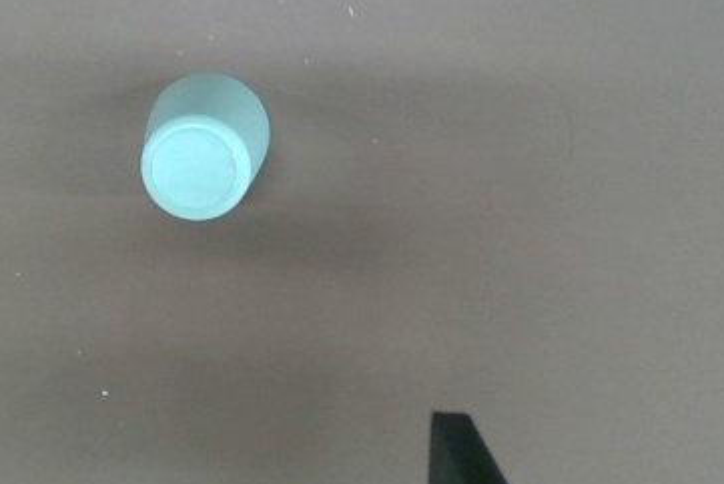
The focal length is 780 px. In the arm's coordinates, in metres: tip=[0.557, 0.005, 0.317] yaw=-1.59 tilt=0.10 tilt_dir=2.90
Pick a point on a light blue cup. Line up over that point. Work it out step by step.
Light blue cup: pixel (207, 123)
Spot straight below the gripper: (243, 164)
Offset right in the picture ≈ -0.018 m
Offset up in the picture ≈ 0.022 m
Picture right, in the arm's axes = (cos(yaw), sin(yaw)) = (cos(-1.59), sin(-1.59)) = (-0.019, -1.000)
Picture up, in the arm's axes = (-sin(yaw), cos(yaw)) = (1.000, -0.019)
Move = offset right * picture right + offset up * picture up = -0.018 * (-0.019, -1.000) + 0.022 * (1.000, -0.019) = (0.022, 0.018) m
New position = tip + move = (0.557, 0.005) + (0.022, 0.018) = (0.579, 0.023) m
Length of the move = sqrt(0.022^2 + 0.018^2) = 0.028 m
Lined up already (within 0.02 m)? 0.028 >= 0.02, so no
